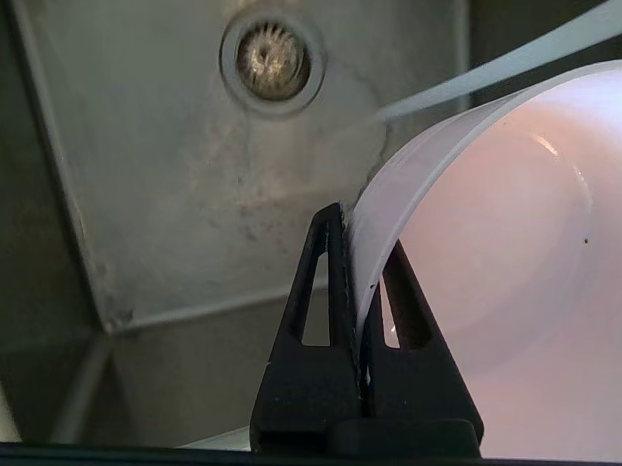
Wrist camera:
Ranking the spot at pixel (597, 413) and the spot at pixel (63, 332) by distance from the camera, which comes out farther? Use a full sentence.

Between the spot at pixel (597, 413) and the spot at pixel (63, 332), the object deeper in the scene is the spot at pixel (63, 332).

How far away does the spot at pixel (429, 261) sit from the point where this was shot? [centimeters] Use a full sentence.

From the viewpoint of this photo, the spot at pixel (429, 261) is 16.0 centimeters away.

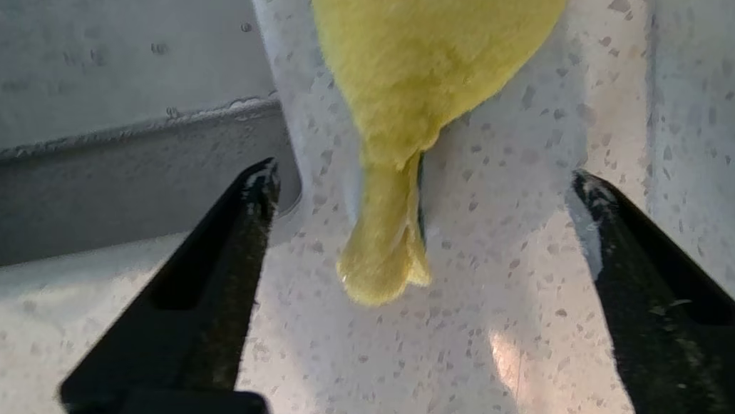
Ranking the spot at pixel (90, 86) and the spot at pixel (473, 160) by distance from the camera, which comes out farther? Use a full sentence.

Between the spot at pixel (90, 86) and the spot at pixel (473, 160), the object deeper in the scene is the spot at pixel (90, 86).

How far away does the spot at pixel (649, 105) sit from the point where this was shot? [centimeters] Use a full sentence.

From the viewpoint of this photo, the spot at pixel (649, 105) is 11.9 centimeters away.

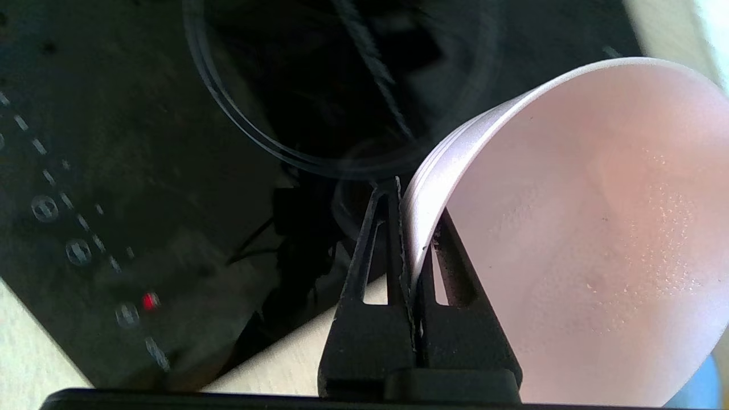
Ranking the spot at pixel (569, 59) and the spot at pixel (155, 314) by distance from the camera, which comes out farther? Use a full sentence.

Between the spot at pixel (569, 59) and the spot at pixel (155, 314), the object deeper in the scene is the spot at pixel (569, 59).

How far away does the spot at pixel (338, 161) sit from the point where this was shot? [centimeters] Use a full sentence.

From the viewpoint of this photo, the spot at pixel (338, 161) is 23.4 centimeters away.

